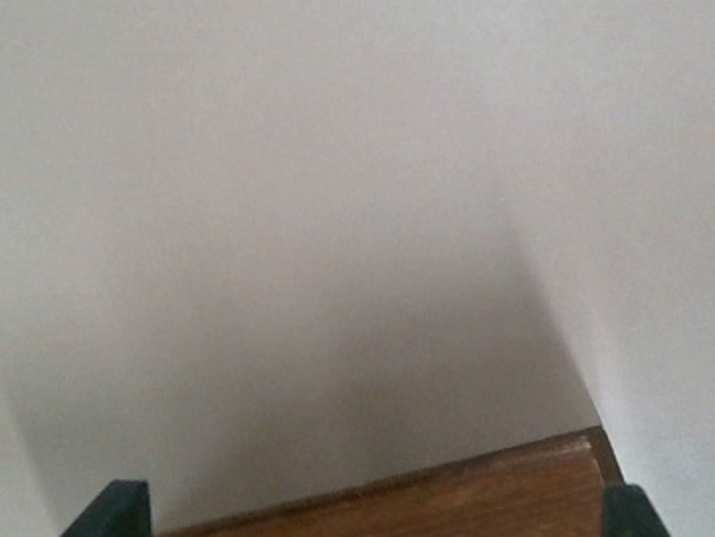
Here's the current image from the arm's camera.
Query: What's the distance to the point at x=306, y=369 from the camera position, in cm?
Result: From the viewpoint of this photo, the point at x=306, y=369 is 54.5 centimetres away.
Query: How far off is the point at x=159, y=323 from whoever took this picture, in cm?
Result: From the lens, the point at x=159, y=323 is about 55.7 centimetres away.
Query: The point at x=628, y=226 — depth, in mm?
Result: The point at x=628, y=226 has a depth from the camera of 490 millimetres.
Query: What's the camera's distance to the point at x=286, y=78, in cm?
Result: From where the picture was taken, the point at x=286, y=78 is about 51.0 centimetres away.
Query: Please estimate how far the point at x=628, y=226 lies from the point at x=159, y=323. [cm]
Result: The distance of the point at x=628, y=226 from the point at x=159, y=323 is about 33.0 centimetres.
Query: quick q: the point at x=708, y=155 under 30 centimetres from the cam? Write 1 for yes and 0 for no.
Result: 0
